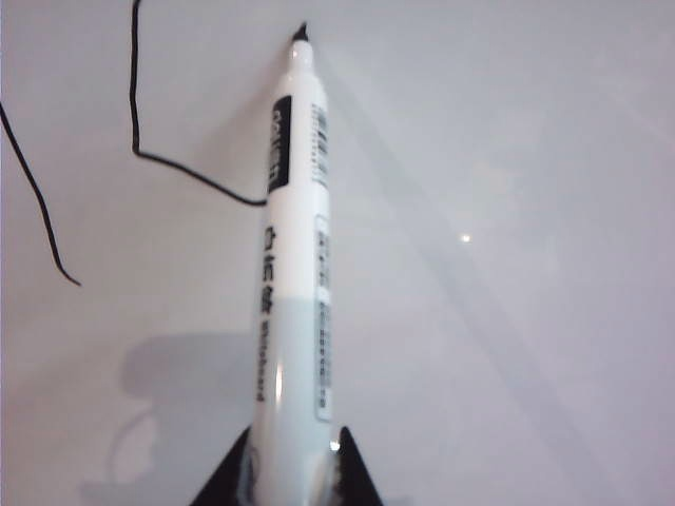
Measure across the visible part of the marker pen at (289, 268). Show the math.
Real span ≈ 1.4 cm
Edge pixels: (263, 269), (328, 268)
Span in pixels = √((328 − 263)² + (269 − 268)²) = 65 px
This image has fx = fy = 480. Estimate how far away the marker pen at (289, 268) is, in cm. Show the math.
Depth = focal length × real span / span in pixels = 480 × 1.4 / 65 = 10.3 cm
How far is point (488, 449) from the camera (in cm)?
22.9
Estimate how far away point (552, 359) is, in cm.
19.5
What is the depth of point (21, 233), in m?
0.211
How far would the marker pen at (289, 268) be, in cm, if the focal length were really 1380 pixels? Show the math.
Depth = focal length × real span / span in pixels = 1380 × 1.4 / 65 = 29.7 cm
